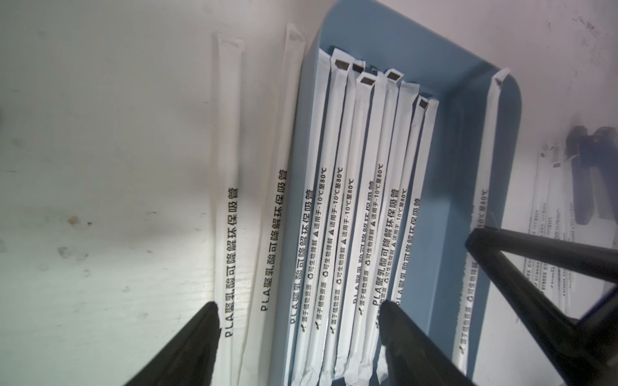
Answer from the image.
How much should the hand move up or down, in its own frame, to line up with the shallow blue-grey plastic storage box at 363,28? In the tool frame, the vertical correction needed to align with the shallow blue-grey plastic storage box at 363,28 is 0.111 m up.
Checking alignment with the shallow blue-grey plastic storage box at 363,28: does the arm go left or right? It's right for the shallow blue-grey plastic storage box at 363,28.
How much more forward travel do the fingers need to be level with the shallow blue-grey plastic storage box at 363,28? Still 0.095 m.
